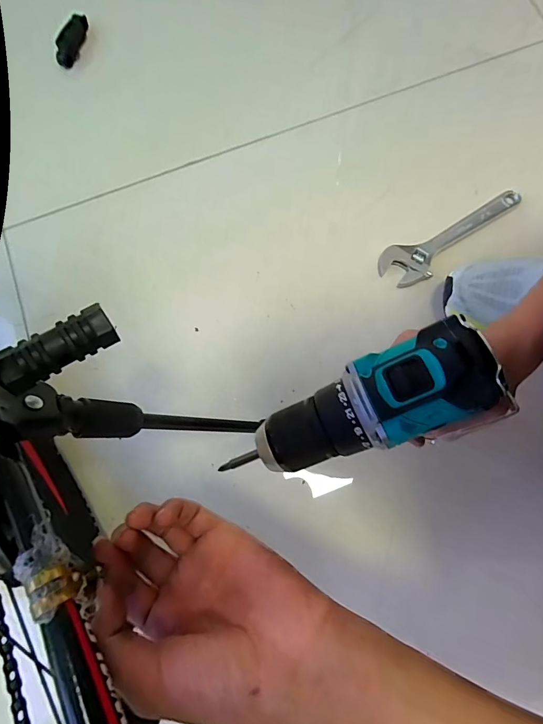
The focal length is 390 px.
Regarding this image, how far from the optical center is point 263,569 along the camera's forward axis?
7.82 inches

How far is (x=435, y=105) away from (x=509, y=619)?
2.057 feet

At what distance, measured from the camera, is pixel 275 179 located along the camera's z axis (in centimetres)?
50.2

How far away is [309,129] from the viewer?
514 mm

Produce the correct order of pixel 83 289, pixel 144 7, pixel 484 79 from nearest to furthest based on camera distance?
pixel 83 289, pixel 484 79, pixel 144 7

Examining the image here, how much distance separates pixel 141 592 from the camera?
216mm

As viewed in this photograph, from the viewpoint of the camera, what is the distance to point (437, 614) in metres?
0.388

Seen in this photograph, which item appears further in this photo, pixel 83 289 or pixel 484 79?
pixel 484 79

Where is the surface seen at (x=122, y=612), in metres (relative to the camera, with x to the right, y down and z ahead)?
(-0.071, 0.120, 0.186)

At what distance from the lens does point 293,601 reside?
18.2cm

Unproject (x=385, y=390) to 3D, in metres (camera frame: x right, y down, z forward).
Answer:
(0.064, 0.016, 0.219)

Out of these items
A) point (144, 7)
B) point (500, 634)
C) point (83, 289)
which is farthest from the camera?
point (144, 7)

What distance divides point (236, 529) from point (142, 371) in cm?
26.9

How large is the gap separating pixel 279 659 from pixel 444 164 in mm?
565

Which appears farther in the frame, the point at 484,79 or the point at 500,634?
the point at 484,79

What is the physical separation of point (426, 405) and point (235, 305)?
0.975ft

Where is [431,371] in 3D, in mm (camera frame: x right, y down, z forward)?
(88, 5, 213)

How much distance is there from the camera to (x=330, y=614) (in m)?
0.183

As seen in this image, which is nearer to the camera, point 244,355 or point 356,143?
point 244,355

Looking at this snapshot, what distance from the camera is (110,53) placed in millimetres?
624

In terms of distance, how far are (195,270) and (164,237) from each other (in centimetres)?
6.1

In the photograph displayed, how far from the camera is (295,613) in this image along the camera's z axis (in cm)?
17.8

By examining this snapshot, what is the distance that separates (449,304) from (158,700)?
402mm
